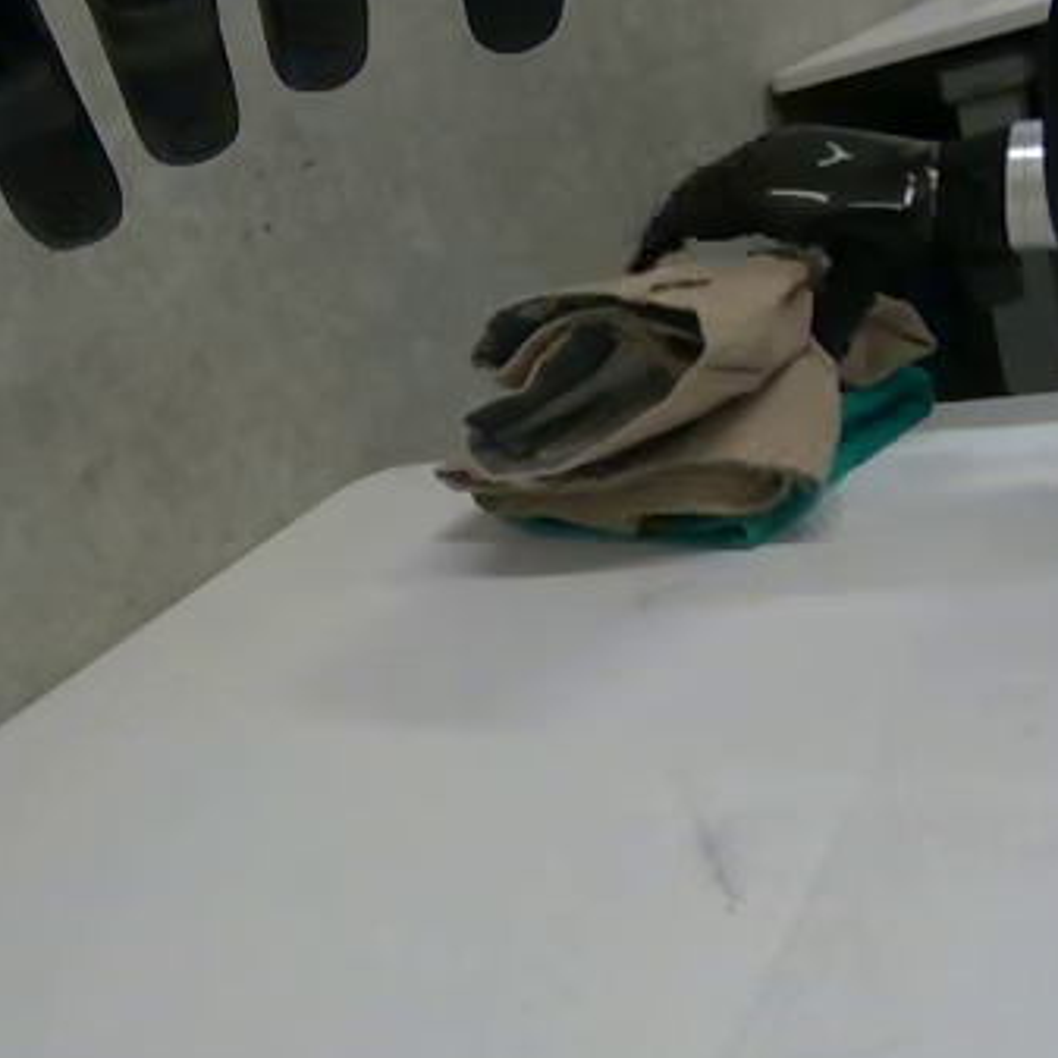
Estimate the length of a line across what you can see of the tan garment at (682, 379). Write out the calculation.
Actual span ~ 12.9 cm
Opposite edges: (665, 264), (703, 513)
Span in pixels = sqrt((703 - 665)**2 + (513 - 264)**2) = 252 px
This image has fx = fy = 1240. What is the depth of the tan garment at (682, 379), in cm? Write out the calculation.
Depth = focal length * actual span / span in pixels = 1240 * 12.9 / 252 = 63.5 cm
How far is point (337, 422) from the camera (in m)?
0.997
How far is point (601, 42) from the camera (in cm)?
136.3
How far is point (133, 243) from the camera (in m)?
0.846
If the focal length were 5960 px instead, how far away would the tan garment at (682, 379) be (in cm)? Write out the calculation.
Depth = focal length * actual span / span in pixels = 5960 * 12.9 / 252 = 305.1 cm
